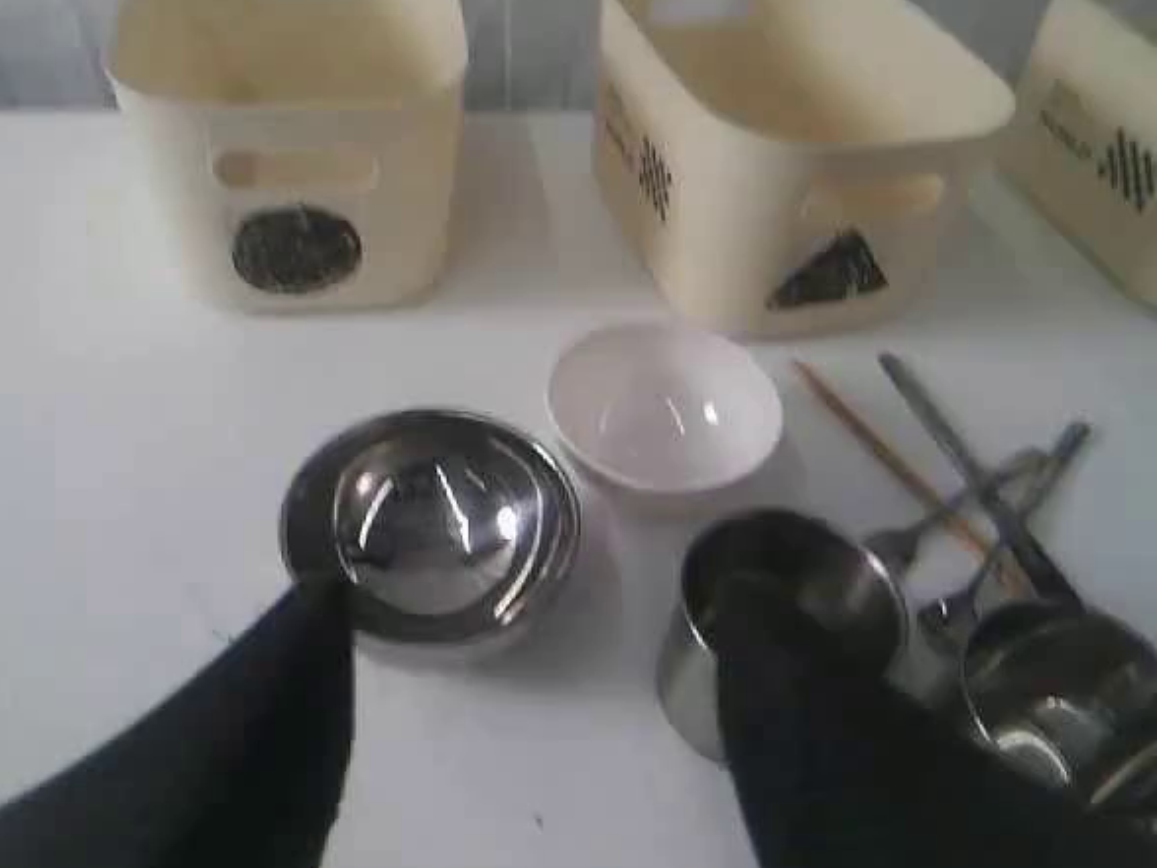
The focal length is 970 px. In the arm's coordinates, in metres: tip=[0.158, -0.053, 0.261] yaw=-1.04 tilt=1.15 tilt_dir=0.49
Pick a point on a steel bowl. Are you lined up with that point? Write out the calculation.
Steel bowl: at (445, 512)
Spot straight below the gripper: below the picture
Error right in the picture: about -0.013 m
Error up in the picture: about 0.198 m
Picture right, in the arm's axes = (cos(yaw), sin(yaw)) = (cos(-1.04), sin(-1.04)) = (0.506, -0.862)
Picture up, in the arm's axes = (-sin(yaw), cos(yaw)) = (0.862, 0.506)
Move = error right * picture right + error up * picture up = -0.013 * (0.506, -0.862) + 0.198 * (0.862, 0.506) = (0.164, 0.111) m
Goal = tip + move = (0.158, -0.053) + (0.164, 0.111) = (0.322, 0.058) m
Length of the move = sqrt(0.164^2 + 0.111^2) = 0.198 m
Lined up (within 0.02 m)? 0.198 >= 0.02, so no
